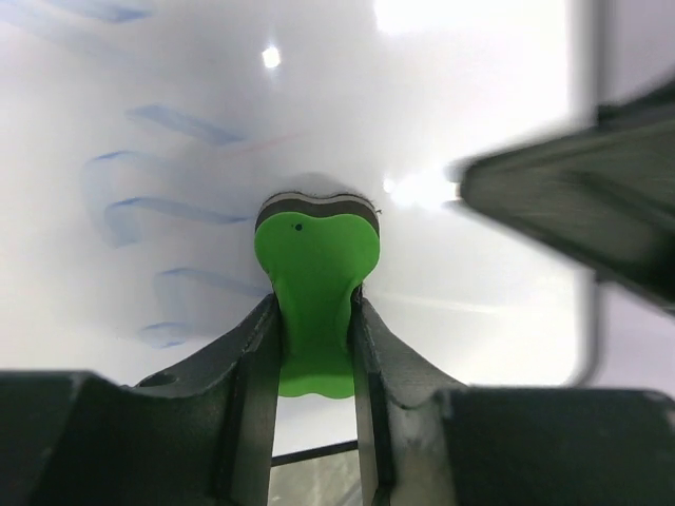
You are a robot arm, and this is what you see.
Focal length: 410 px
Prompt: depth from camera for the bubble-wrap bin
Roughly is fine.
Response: I'd need a view that shows the bubble-wrap bin, and this one doesn't.

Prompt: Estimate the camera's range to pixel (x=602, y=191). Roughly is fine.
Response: Roughly 12 centimeters.

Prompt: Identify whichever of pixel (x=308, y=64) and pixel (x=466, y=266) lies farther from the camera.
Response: Pixel (x=466, y=266), it's more distant.

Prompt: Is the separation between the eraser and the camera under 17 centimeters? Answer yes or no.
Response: yes

